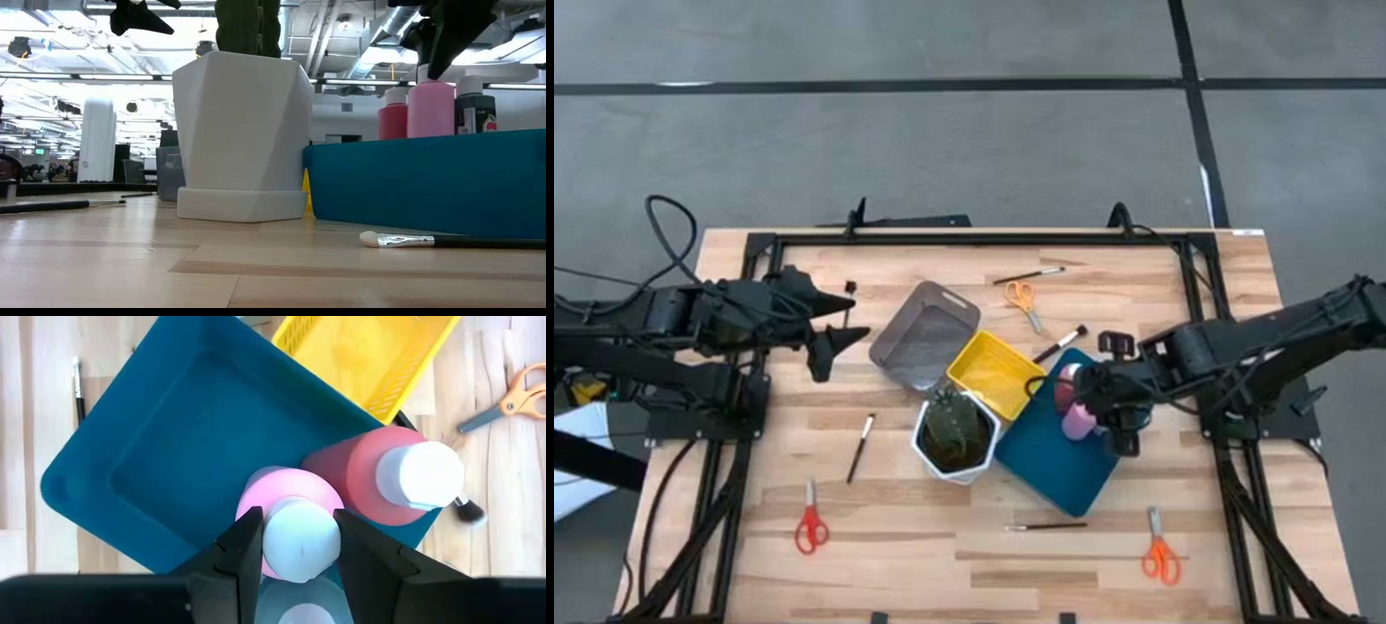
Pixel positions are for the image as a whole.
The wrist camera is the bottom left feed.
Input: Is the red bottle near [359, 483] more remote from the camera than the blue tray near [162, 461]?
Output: no
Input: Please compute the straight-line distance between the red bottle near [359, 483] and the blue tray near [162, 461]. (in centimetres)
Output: 19.5 centimetres
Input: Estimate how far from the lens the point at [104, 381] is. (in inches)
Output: 10.2 inches
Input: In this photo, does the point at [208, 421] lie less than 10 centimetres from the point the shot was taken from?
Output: no
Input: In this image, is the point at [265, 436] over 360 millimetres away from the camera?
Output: no
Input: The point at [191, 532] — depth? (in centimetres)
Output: 26.3 centimetres
